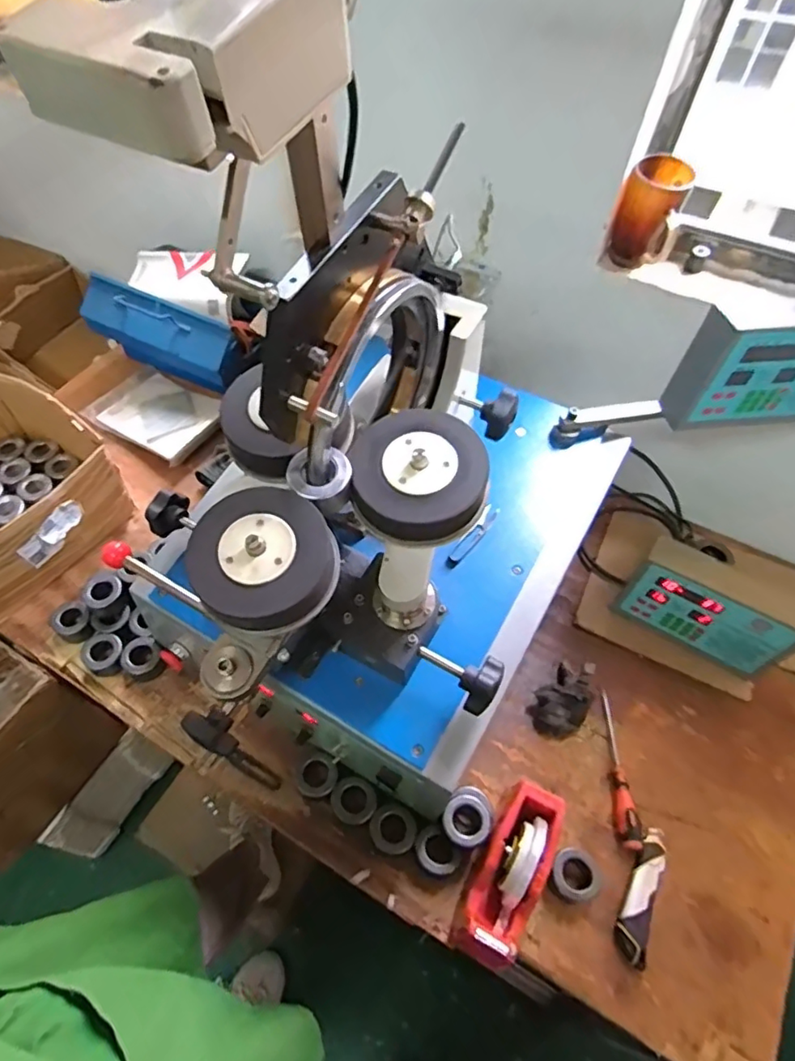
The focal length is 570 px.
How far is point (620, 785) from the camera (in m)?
0.793
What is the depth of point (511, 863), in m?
0.655
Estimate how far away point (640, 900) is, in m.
0.714
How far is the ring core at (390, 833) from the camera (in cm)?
75.2
